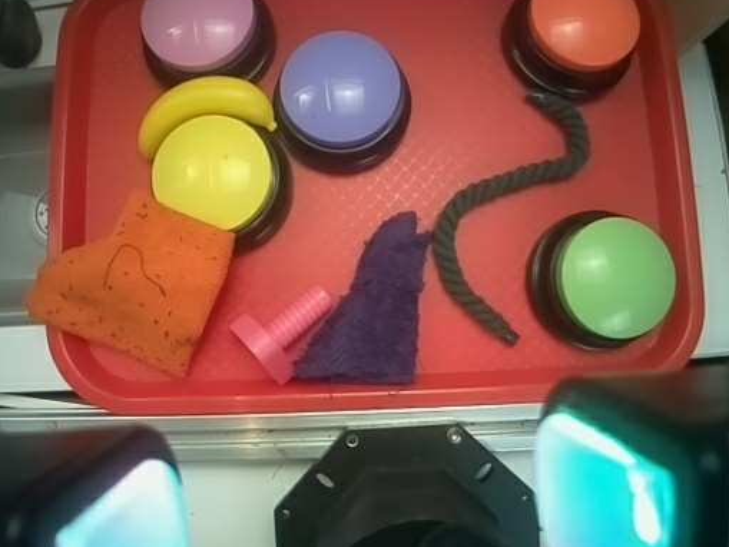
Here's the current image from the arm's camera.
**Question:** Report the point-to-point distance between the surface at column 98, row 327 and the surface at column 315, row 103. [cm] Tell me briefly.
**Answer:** About 19.0 centimeters.

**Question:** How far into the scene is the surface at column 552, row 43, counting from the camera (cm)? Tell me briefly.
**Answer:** Looks like 28.3 centimeters.

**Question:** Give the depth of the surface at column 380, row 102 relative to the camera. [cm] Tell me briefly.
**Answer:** 28.0 centimeters from the camera.

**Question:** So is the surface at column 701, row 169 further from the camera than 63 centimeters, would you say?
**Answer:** No

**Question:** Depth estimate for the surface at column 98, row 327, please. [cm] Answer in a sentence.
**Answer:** The depth is 28.6 centimeters.

